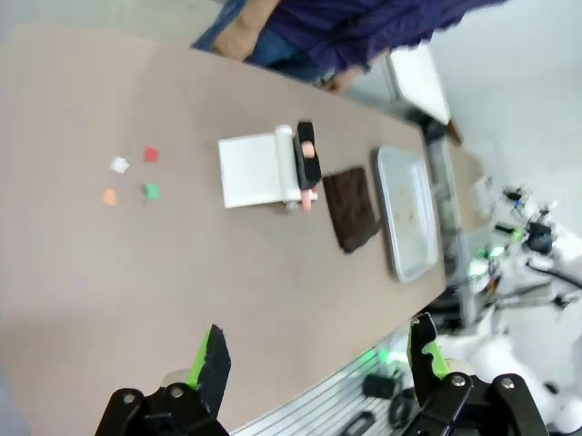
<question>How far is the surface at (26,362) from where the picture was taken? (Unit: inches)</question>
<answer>9.9 inches</answer>
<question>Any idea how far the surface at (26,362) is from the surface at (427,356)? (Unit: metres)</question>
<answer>0.382 metres</answer>
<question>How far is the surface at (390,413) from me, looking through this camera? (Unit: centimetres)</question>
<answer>100.0 centimetres</answer>
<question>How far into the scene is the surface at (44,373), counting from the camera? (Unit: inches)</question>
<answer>10.4 inches</answer>
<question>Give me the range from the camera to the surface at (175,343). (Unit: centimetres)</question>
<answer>39.0 centimetres</answer>
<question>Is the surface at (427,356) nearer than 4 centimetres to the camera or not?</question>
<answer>Nope</answer>
